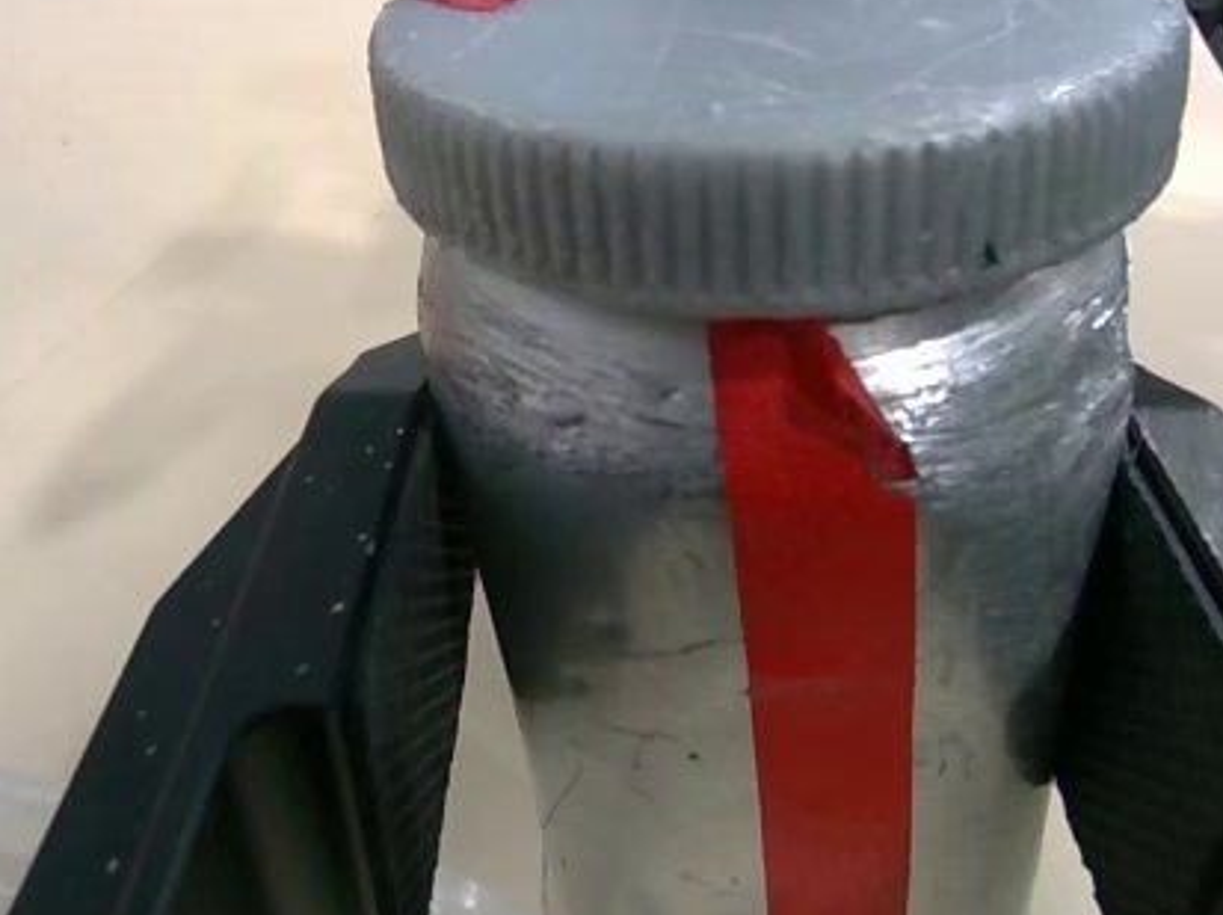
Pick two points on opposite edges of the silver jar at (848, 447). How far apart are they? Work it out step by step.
Real size ≈ 4.1 cm
Edge pixels: (451, 447), (1117, 447)
Size in pixels = 1117 - 451 = 666 px
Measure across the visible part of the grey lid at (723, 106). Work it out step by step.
Real size ≈ 4.5 cm
Edge pixels: (377, 106), (1180, 106)
Size in pixels = 1180 - 377 = 803 px
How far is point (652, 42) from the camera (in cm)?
6.8
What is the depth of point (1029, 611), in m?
0.07
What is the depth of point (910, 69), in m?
0.06
